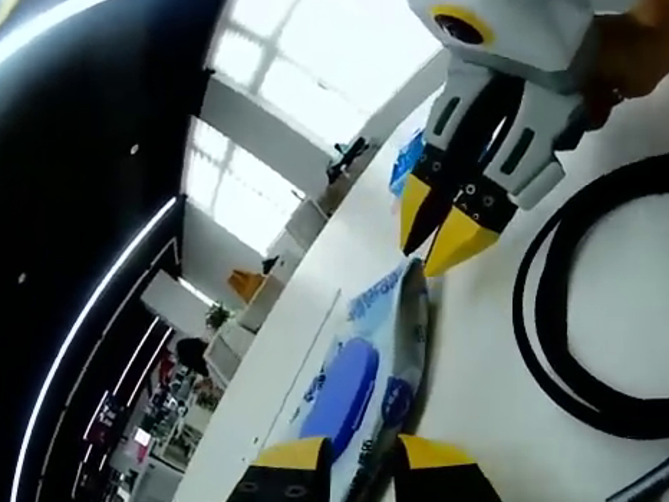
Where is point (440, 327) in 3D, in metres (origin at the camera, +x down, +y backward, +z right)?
(0.048, -0.182, 0.067)

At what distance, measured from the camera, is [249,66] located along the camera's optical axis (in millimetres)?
2443

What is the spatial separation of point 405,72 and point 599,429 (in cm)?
241.7

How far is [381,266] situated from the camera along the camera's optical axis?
35.0 centimetres

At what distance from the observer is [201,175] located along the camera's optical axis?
3.87 meters

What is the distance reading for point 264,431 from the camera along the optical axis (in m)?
0.33

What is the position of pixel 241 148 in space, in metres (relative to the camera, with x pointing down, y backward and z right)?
(-1.170, -3.187, -1.051)

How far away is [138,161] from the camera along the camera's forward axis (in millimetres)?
2856

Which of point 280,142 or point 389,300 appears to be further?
point 280,142

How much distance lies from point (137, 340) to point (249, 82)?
13.916 feet

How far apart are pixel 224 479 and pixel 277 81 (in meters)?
2.88

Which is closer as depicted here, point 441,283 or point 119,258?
point 441,283

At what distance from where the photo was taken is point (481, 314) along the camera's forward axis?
0.507 feet

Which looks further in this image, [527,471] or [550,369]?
[550,369]

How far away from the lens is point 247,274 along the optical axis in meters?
3.23

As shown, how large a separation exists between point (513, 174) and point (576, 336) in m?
0.08

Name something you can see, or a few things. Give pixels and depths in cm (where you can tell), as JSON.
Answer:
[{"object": "white table", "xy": [518, 463], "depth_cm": 7.6}, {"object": "black coiled cable", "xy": [646, 306]}, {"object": "wipes pack", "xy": [353, 379], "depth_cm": 17.8}]

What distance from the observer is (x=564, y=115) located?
96 mm
